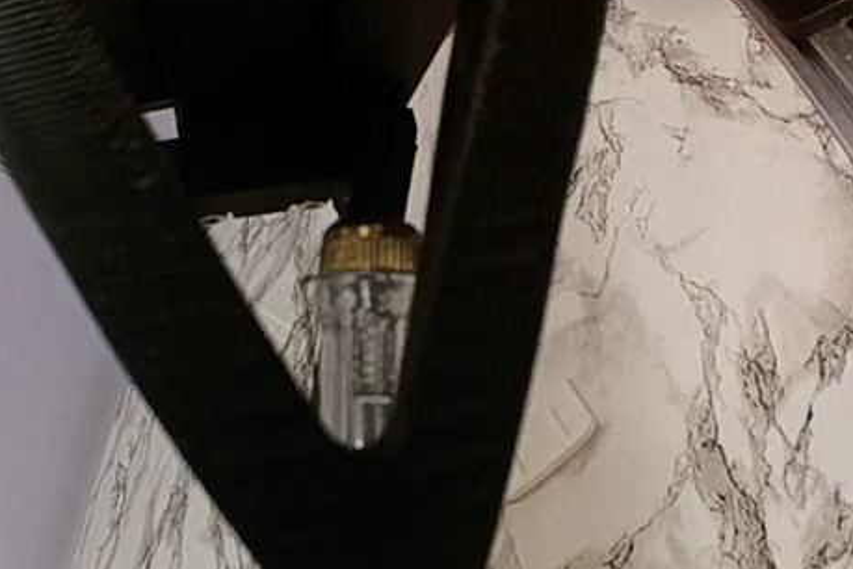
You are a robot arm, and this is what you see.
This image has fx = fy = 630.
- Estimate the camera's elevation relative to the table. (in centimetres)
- 19.9cm
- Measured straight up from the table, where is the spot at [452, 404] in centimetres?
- 16.7cm
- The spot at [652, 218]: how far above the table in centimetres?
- 0.0cm
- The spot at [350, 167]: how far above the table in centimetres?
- 15.5cm
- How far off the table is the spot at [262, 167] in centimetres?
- 16.8cm
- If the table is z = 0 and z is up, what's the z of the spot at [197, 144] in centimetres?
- 18.0cm
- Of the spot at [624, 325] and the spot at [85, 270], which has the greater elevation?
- The spot at [85, 270]
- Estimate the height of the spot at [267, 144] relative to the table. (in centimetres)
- 17.0cm
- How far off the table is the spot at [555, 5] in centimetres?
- 17.8cm
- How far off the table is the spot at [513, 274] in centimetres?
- 16.8cm
